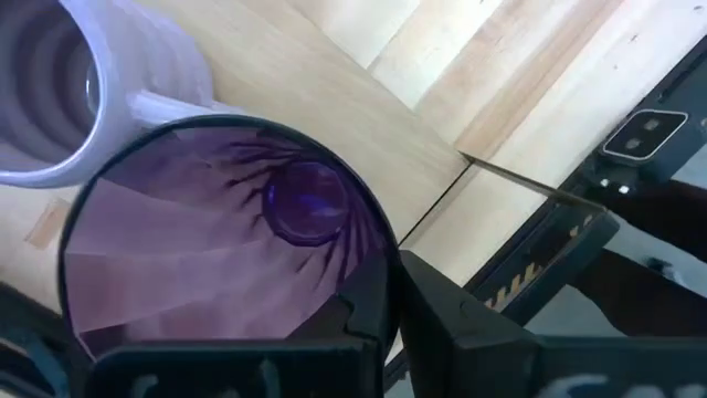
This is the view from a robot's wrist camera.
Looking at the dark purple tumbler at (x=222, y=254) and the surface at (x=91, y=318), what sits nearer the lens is the surface at (x=91, y=318).
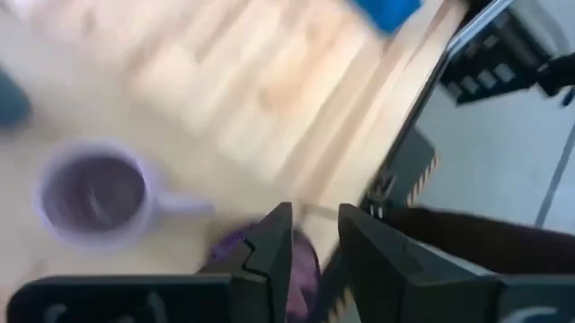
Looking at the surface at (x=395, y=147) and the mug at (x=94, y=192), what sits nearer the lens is the mug at (x=94, y=192).
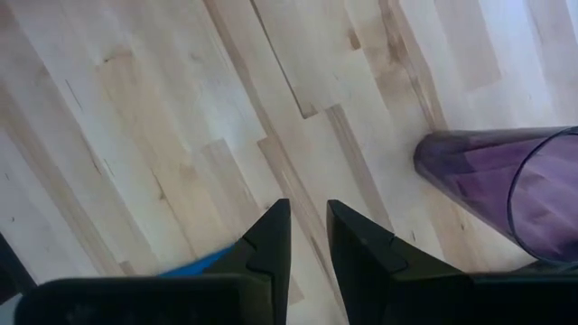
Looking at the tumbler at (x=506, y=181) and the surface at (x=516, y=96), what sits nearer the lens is the tumbler at (x=506, y=181).
